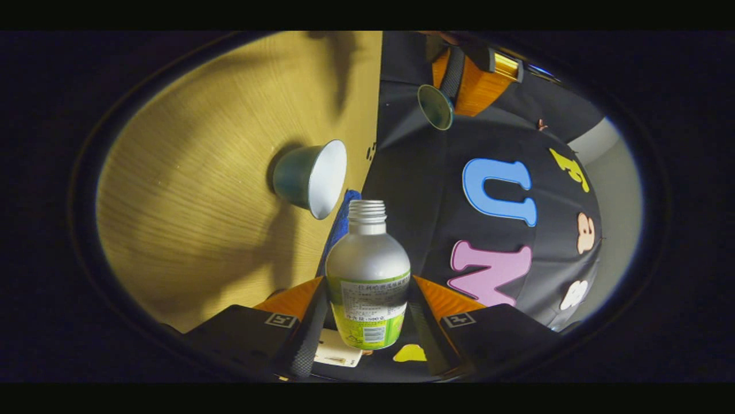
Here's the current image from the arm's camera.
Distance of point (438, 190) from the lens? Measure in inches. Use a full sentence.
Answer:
The distance between the lens and point (438, 190) is 22.7 inches.
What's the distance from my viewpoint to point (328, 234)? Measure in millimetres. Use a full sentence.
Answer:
The camera sees point (328, 234) at a depth of 349 millimetres.
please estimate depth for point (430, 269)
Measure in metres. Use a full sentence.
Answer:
Point (430, 269) has a depth from the camera of 0.508 metres.
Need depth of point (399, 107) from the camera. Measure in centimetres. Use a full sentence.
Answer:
From where the picture was taken, point (399, 107) is about 48.6 centimetres away.
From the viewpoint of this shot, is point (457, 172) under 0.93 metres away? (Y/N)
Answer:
Y
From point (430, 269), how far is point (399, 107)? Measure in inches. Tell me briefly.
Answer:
Straight-line distance, point (430, 269) to point (399, 107): 22.9 inches.
